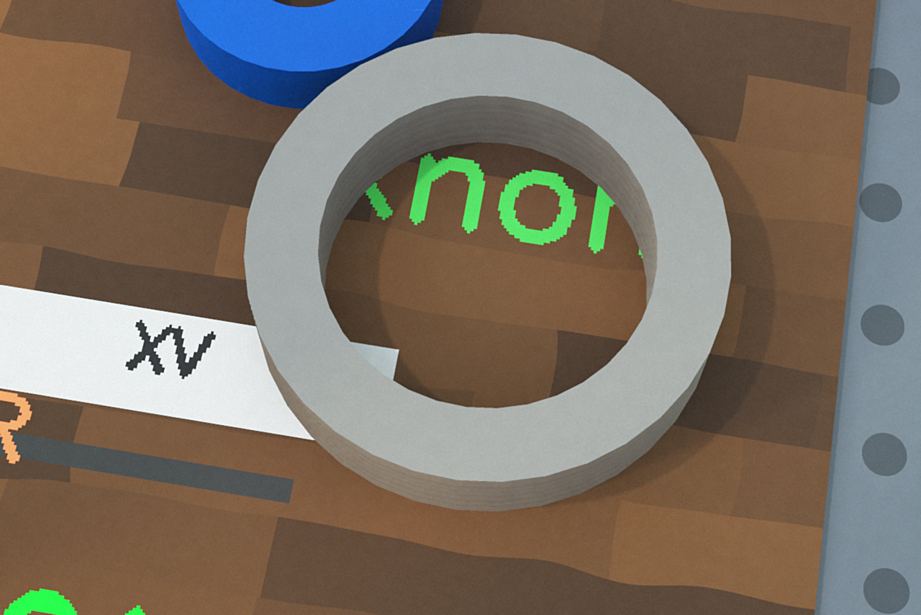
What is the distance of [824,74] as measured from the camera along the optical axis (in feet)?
1.506

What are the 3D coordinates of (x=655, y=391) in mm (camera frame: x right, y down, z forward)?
(42, 18, 403)

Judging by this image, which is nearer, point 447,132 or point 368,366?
point 368,366

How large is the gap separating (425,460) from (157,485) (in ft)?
0.214

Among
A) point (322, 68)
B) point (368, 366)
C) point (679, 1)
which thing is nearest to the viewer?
point (368, 366)

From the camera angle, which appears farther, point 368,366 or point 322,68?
point 322,68

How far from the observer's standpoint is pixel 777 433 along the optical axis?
0.425m

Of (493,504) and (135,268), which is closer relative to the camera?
(493,504)

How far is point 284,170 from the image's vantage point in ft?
1.384

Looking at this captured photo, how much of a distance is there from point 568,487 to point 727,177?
9.0cm

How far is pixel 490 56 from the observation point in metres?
0.433

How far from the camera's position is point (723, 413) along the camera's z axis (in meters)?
0.427

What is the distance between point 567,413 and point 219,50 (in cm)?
12.3

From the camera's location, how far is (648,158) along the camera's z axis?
16.68 inches

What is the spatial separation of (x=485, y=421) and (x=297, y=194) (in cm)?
6.8

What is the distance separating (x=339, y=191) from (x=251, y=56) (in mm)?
40

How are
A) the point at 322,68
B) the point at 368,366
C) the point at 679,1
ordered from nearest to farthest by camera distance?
the point at 368,366 → the point at 322,68 → the point at 679,1

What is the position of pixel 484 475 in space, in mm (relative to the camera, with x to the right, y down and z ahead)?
(5, 36, 396)

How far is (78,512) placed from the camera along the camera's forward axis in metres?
0.417

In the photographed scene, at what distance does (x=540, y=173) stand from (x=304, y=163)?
0.061 meters

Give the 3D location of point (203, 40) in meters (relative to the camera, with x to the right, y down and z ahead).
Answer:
(-0.061, -0.064, 0.444)

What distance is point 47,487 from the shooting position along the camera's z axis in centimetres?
41.9

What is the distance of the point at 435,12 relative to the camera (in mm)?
455
